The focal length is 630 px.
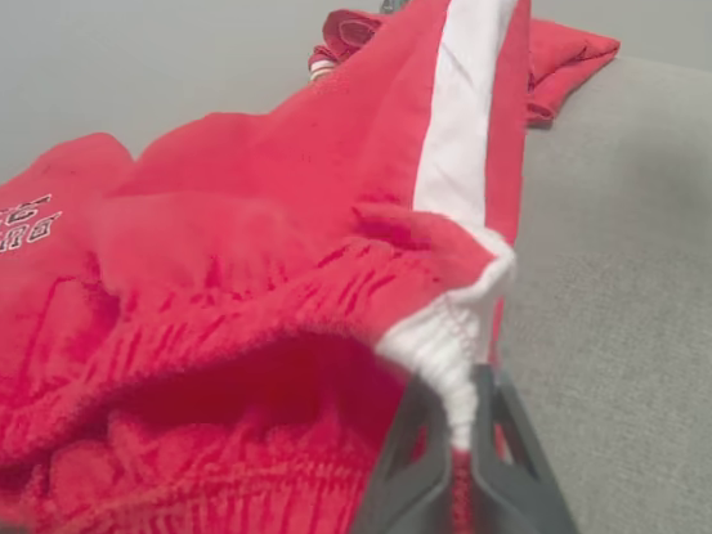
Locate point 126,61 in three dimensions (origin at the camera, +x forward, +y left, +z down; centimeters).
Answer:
(79.2, 25.2, -22.9)

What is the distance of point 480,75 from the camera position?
0.667ft

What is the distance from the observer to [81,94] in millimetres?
784

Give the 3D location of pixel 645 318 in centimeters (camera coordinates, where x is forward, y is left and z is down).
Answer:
(26.0, -12.7, 2.2)

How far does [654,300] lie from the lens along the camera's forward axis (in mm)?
264

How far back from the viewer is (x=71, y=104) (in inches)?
30.58

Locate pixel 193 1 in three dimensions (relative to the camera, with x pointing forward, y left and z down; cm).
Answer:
(77.9, 17.5, -29.4)

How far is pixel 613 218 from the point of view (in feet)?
1.008

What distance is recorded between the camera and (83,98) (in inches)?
30.91

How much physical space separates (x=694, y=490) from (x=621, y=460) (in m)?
0.028

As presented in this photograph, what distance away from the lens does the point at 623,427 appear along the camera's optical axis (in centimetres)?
22.2

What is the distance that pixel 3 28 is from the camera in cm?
69.9

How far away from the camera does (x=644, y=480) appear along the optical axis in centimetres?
20.4
